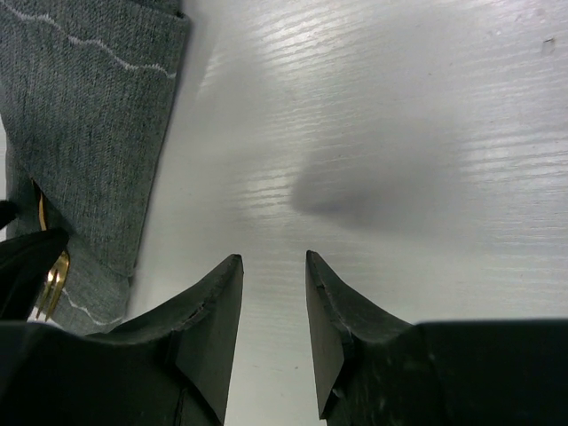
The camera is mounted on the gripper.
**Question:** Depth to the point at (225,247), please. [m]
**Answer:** 0.195 m

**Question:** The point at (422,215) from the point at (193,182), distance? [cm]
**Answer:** 11.4 cm

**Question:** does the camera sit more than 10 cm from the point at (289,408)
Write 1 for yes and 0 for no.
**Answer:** 1

